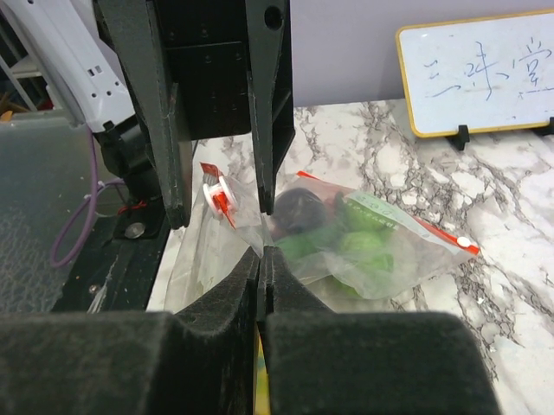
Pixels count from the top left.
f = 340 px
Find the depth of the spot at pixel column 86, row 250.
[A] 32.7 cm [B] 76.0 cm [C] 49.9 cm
C
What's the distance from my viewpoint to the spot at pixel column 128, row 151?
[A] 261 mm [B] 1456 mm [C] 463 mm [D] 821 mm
C
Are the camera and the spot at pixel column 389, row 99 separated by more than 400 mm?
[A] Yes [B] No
A
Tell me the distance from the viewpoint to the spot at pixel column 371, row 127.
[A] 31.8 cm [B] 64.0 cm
B
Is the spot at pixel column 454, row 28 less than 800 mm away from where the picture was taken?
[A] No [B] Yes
B
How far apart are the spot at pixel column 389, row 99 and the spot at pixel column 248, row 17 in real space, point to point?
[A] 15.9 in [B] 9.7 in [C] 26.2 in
C
